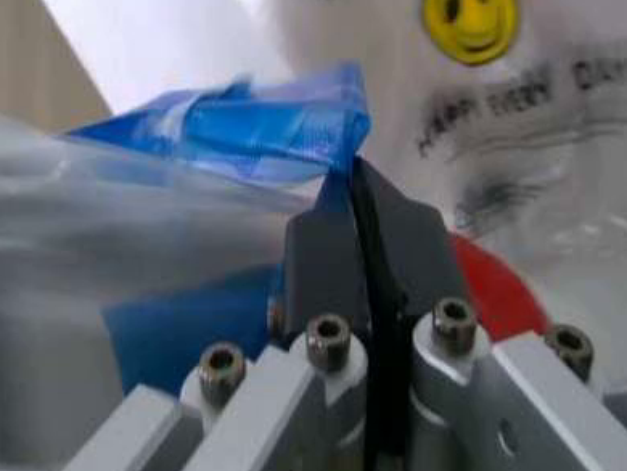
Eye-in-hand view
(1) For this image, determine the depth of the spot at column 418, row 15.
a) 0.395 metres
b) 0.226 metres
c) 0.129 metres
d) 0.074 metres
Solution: a)
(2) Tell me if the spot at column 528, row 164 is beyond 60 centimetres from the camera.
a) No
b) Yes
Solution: a)
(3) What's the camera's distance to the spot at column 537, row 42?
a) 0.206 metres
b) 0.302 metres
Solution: b)
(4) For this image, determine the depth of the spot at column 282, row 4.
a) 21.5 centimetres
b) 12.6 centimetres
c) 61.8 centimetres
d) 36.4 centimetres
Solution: d)
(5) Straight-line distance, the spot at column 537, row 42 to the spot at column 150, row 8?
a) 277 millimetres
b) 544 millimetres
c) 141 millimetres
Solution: b)
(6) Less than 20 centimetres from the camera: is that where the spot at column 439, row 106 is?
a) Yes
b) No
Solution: b)
